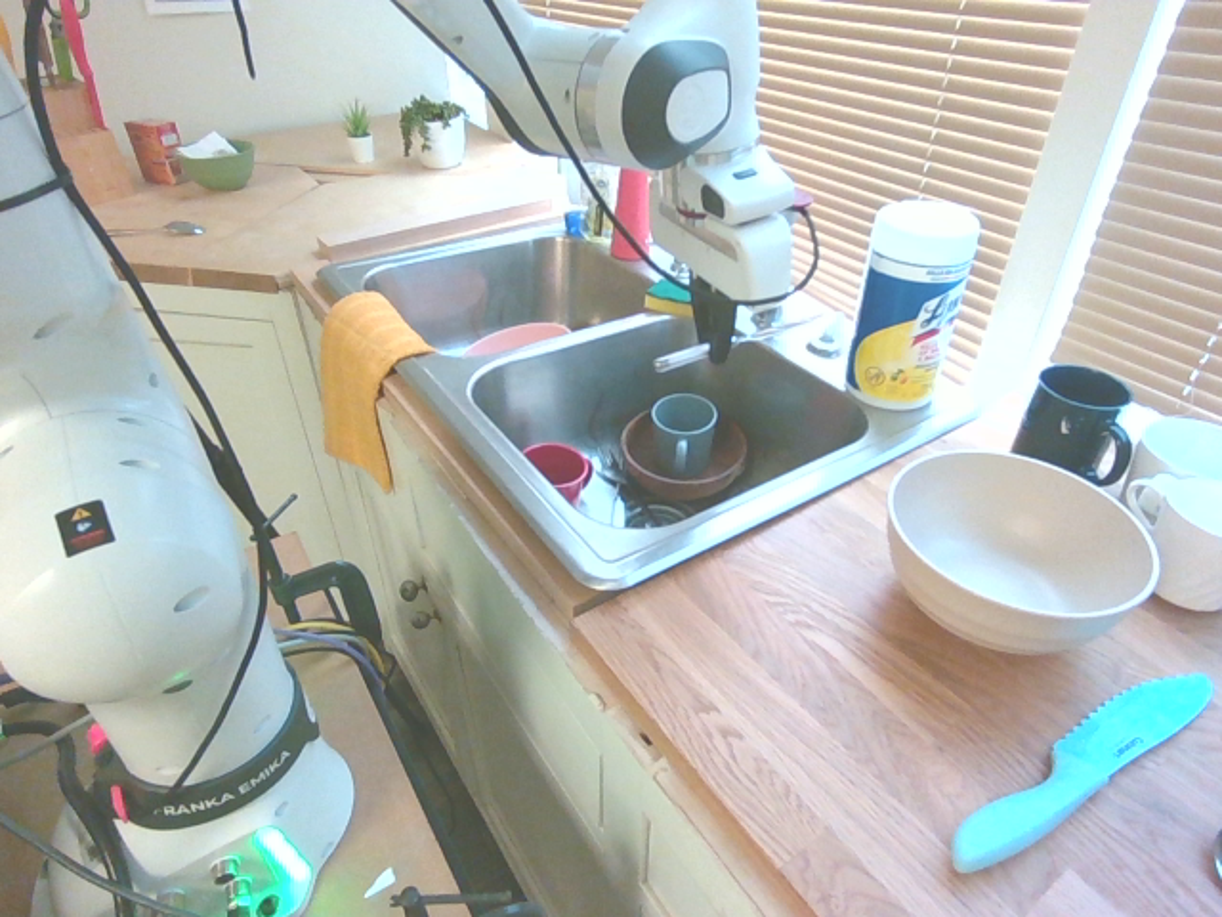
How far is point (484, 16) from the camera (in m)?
0.52
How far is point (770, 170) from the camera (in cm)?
61.7
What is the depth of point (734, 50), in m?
0.56
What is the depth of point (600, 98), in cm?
52.7
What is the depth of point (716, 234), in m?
0.66
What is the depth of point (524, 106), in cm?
57.6
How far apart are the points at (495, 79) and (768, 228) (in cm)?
24.0
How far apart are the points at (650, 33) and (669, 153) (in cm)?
7.9
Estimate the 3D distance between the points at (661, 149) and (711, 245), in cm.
14.8
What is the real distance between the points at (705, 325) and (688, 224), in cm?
10.5
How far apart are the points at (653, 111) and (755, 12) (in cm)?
13.3
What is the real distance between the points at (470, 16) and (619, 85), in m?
0.11
